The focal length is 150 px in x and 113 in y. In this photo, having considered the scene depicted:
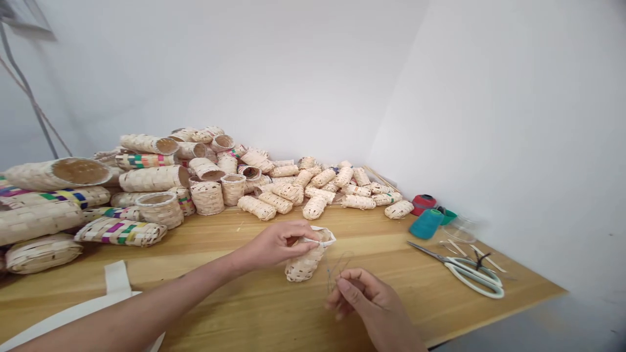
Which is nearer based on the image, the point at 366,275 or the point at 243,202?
the point at 366,275

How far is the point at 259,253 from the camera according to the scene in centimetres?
20.9

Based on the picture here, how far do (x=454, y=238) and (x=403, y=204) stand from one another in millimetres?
172

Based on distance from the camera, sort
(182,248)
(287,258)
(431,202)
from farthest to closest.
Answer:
(431,202) > (182,248) > (287,258)

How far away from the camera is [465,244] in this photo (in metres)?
0.428

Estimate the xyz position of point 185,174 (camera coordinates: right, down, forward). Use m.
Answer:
(-0.365, -0.008, 0.447)

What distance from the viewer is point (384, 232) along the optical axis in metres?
0.432

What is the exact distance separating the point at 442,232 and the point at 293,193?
0.484m

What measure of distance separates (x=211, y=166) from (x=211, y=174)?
0.205 feet

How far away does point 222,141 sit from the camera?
0.586 metres

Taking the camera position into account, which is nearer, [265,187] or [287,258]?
[287,258]

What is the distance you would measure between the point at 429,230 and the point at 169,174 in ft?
2.270

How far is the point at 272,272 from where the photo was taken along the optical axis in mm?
270

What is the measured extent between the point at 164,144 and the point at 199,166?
14.5 cm

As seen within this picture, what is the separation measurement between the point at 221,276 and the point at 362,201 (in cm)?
43.8

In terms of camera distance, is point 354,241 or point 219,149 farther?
point 219,149

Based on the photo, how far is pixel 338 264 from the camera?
31.3cm

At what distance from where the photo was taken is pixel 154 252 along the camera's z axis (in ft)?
0.948

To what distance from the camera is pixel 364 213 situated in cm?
51.9

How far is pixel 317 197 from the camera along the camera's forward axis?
502 millimetres

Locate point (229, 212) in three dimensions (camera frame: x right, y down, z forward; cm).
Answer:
(-23.4, 13.5, 44.4)

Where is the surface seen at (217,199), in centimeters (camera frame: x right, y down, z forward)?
(-25.1, 8.1, 41.2)

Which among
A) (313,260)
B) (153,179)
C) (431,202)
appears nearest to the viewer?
(313,260)
